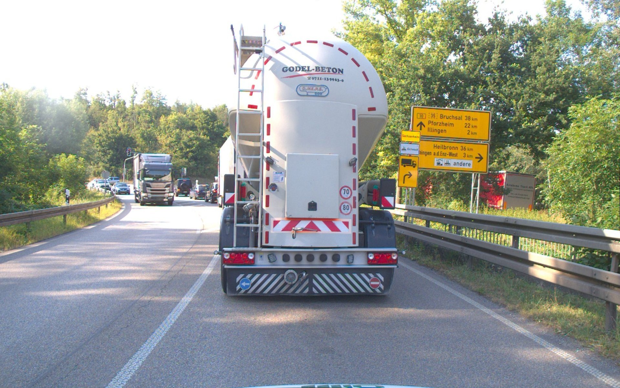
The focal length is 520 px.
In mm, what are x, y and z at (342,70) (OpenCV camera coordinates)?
(388, -1646, 7486)

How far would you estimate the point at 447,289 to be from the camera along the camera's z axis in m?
8.35

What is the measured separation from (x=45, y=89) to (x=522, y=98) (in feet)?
135

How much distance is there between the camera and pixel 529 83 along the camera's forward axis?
78.7 ft

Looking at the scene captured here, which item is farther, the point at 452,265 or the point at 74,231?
the point at 74,231

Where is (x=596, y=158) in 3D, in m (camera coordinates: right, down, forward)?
(7.72, -0.85, 14.28)

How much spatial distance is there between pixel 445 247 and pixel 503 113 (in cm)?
1494

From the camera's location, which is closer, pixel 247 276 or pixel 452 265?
pixel 247 276

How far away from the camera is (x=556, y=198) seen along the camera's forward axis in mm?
15770

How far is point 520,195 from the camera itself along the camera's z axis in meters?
41.4

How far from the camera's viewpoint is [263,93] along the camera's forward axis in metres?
7.37

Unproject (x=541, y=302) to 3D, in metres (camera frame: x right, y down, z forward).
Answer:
(3.08, 1.45, 7.10)

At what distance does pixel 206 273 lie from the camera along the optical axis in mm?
9429

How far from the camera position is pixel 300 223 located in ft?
23.2

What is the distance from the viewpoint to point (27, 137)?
22.4 m

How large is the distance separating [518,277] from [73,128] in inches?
1829

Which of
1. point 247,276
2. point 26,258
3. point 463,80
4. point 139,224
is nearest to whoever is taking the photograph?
point 247,276

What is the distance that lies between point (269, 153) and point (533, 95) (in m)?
20.0

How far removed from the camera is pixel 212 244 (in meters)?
14.4

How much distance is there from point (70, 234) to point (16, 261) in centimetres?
674

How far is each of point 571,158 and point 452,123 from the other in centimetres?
417

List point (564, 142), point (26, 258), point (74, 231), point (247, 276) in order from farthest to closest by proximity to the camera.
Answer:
point (74, 231) > point (564, 142) > point (26, 258) > point (247, 276)

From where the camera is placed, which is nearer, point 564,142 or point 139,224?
point 564,142
